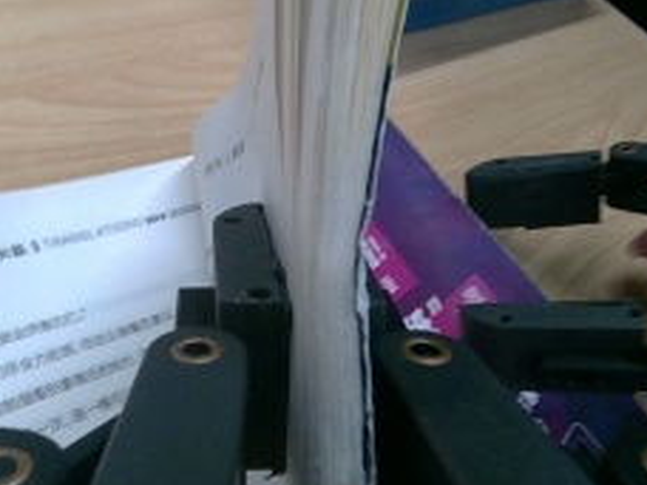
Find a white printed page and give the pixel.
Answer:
(18, 338)

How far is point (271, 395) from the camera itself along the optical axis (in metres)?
0.084

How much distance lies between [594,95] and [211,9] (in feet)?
0.692

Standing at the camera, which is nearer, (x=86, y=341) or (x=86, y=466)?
(x=86, y=466)

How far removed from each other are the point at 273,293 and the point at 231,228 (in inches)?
0.95

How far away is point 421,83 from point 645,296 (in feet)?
0.395

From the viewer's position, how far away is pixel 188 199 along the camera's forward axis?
173 mm

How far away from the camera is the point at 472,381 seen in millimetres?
71

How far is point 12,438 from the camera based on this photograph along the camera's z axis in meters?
0.058

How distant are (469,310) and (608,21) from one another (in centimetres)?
33.8

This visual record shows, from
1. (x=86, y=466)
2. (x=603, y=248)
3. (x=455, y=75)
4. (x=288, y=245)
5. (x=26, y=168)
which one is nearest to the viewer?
(x=86, y=466)

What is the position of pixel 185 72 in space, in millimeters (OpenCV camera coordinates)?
(-47, -58, 208)

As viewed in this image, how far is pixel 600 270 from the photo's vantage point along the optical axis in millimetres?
244

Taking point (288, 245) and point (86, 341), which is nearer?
point (288, 245)

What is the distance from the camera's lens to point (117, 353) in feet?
0.446

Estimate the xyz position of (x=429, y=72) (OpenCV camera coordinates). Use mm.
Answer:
(45, -74, 282)

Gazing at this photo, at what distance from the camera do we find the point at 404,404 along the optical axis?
0.222 ft

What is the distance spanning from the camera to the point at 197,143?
0.547 feet
